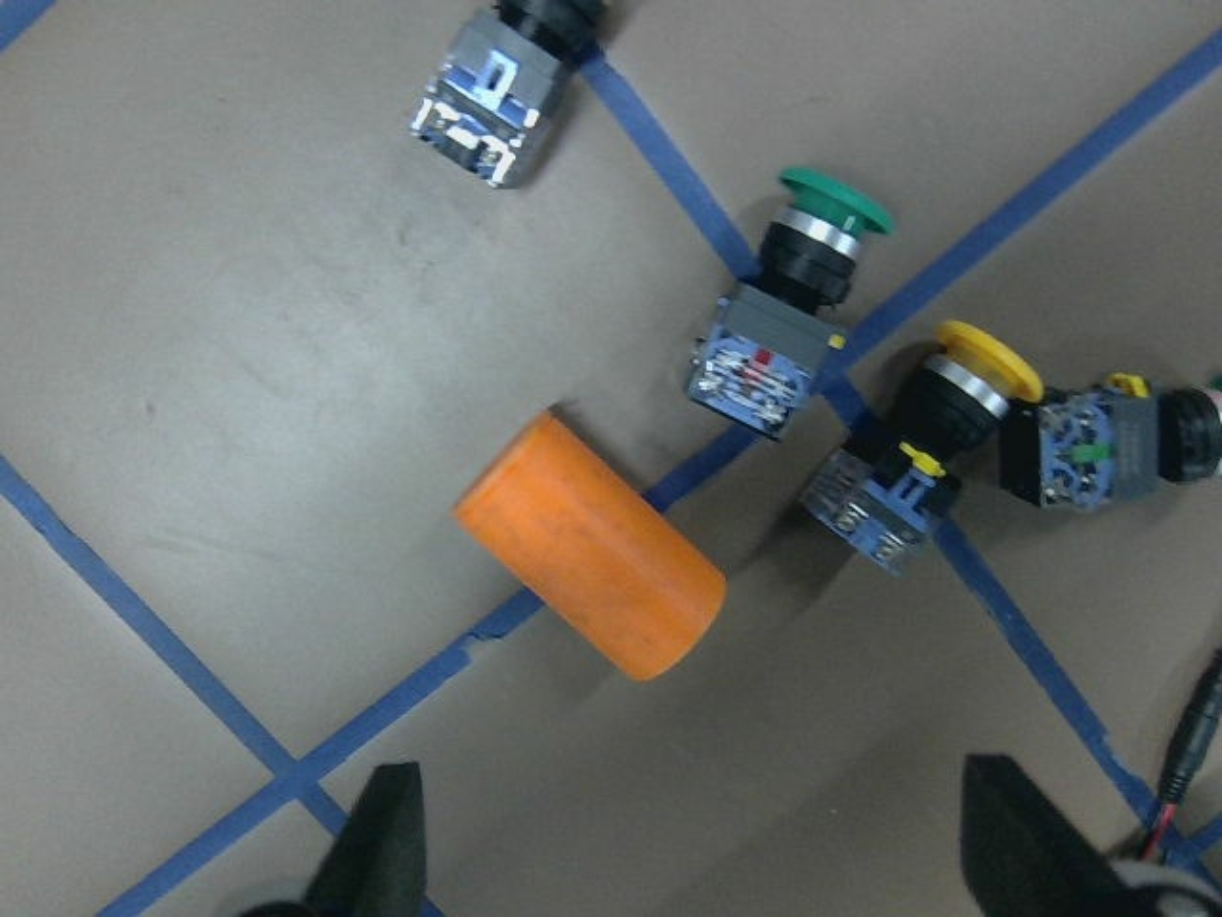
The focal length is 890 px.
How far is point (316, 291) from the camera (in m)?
0.288
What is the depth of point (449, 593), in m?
0.309
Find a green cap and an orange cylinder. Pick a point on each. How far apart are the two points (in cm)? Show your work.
Green cap: at (821, 195), depth ≈ 26.0 cm
Orange cylinder: at (558, 516), depth ≈ 26.1 cm
Gap in the image plane ≈ 12.2 cm
Depth gap = 26.1 - 26.0 = 0.1 cm
Distance = √(gap in the image plane² + depth gap²) = √(12.2² + 0.1²) = 12.2 cm
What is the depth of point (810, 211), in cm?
26.3
